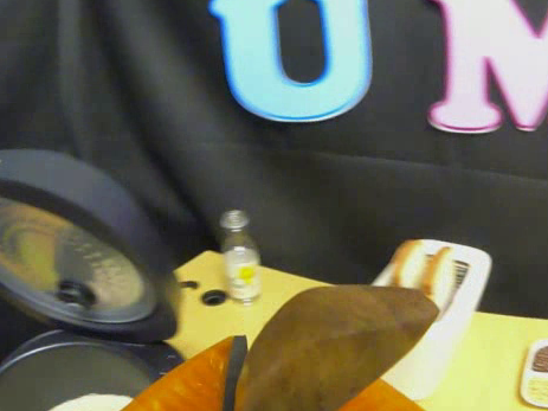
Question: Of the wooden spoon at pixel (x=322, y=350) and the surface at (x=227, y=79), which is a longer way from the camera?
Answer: surface at (x=227, y=79)

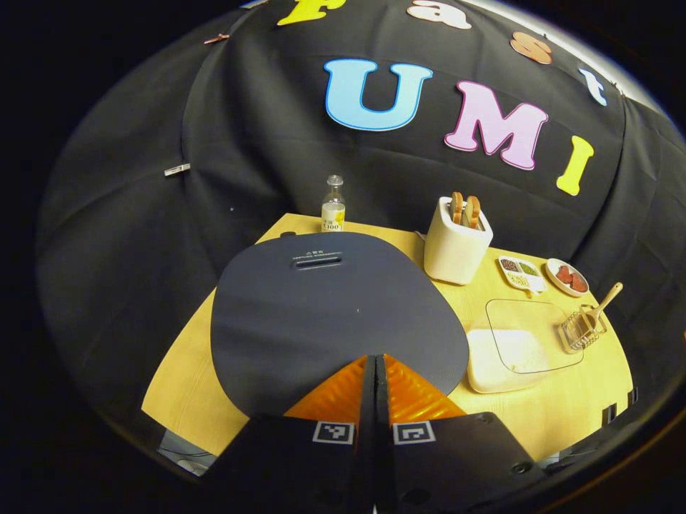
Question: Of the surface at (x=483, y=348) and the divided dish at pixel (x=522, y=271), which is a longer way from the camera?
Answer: divided dish at pixel (x=522, y=271)

